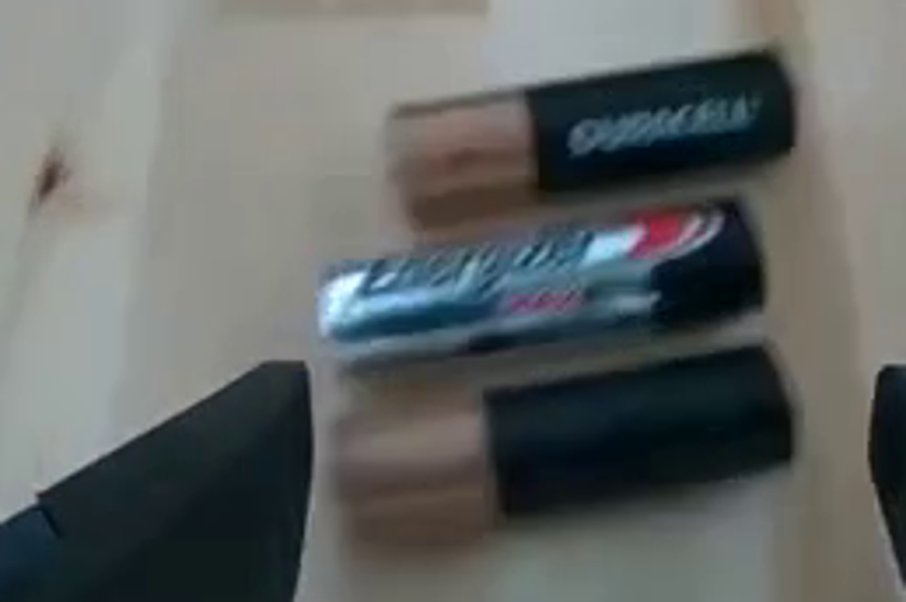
Q1. longest dimension the battery seen at (648, 271)
Tell me briefly.
A1. Probably 5 cm.

Q2. Is the battery seen at (648, 271)'s width bigger than 3 cm?
A2. nope

